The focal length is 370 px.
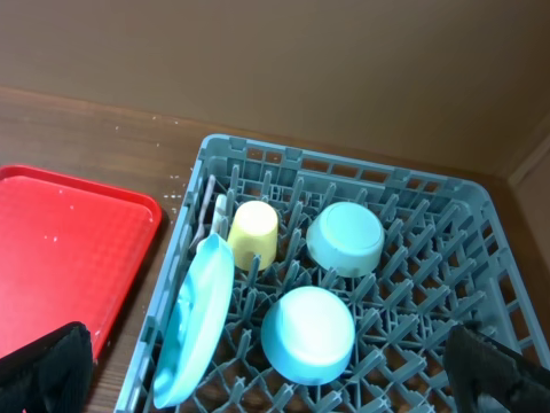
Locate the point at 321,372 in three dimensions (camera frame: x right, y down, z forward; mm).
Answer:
(52, 186, 418)

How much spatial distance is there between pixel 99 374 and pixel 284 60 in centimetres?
56.6

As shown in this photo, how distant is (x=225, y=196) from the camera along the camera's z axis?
61.4 cm

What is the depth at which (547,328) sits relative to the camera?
0.595 m

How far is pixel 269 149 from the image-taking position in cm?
62.0

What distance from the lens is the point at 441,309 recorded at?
0.557m

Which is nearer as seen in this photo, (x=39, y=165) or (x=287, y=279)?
(x=287, y=279)

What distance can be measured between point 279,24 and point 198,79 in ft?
0.620

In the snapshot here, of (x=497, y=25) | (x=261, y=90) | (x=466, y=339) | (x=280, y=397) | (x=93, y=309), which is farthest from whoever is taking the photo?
(x=261, y=90)

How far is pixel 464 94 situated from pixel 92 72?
0.713 m

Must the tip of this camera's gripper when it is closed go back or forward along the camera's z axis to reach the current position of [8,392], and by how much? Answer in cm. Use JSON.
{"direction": "back", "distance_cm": 3.0}

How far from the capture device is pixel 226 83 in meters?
0.713

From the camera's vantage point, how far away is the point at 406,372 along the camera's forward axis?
458 millimetres

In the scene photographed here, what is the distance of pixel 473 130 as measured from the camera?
74.1cm

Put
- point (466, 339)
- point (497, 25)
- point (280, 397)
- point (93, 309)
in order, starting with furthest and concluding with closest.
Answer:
point (497, 25)
point (93, 309)
point (280, 397)
point (466, 339)

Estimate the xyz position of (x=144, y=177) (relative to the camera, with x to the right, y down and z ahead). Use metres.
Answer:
(-0.233, -0.052, 0.661)

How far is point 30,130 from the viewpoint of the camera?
27.08 inches

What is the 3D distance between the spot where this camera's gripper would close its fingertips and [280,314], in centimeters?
35.5

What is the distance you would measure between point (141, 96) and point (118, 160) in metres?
0.159

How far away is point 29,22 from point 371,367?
2.618 ft

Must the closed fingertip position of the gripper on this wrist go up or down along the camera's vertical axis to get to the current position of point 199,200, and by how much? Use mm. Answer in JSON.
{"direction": "up", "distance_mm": 45}

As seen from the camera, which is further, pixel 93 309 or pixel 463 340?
pixel 93 309

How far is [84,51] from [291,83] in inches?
15.59

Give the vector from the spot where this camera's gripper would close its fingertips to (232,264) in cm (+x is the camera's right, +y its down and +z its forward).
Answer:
(-4.0, 2.2, 26.9)

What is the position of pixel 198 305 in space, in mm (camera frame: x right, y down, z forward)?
(-91, 119, 444)

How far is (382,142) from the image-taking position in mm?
786
